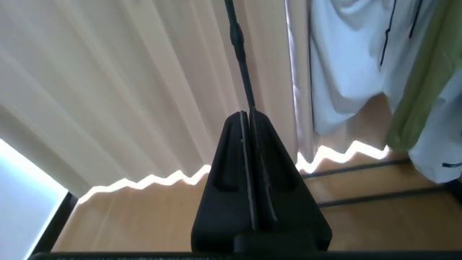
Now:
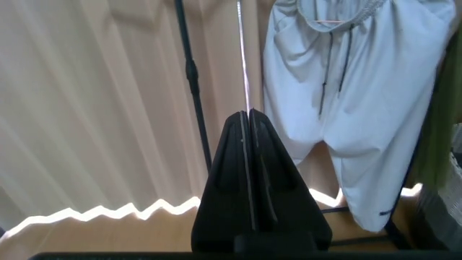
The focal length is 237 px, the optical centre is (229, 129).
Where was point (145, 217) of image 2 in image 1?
[194, 182]
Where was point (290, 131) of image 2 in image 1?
[343, 87]
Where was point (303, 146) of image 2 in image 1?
[357, 100]
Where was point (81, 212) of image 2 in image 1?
[136, 182]
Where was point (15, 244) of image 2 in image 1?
[88, 210]
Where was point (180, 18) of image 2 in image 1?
out of view
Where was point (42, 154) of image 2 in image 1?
[95, 133]
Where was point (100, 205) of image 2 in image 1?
[152, 174]
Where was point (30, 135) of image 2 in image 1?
[82, 116]
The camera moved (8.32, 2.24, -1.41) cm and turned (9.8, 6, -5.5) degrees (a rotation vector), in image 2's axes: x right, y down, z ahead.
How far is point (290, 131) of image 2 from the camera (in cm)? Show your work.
Match in image 1: (343, 87)
Lens distortion: small
Corrected for the turn = (343, 87) rotated by (-9.8, -6, 5.5) degrees = (314, 138)
Disparity in x = 314 - 290 = 24 px
Pixels from centre = 314 - 229 = 85 px
Depth = (focal length * move right - pixels from centre * move ahead) / disparity = (237 * 8.32 - 85 * (-1.41)) / 24 = (1971.84 - (-119.85)) / 24 = 2091.69 / 24 = 87.2 cm
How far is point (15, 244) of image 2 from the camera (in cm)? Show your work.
Match in image 1: (88, 210)
Lens distortion: small
Corrected for the turn = (88, 210) rotated by (-9.8, -6, 5.5) degrees = (28, 249)
Disparity in x = 28 - 15 = 13 px
Pixels from centre = 28 - 229 = -201 px
Depth = (focal length * move right - pixels from centre * move ahead) / disparity = (237 * 8.32 - (-201) * (-1.41)) / 13 = (1971.84 - 283.41) / 13 = 1688.43 / 13 = 129.9 cm
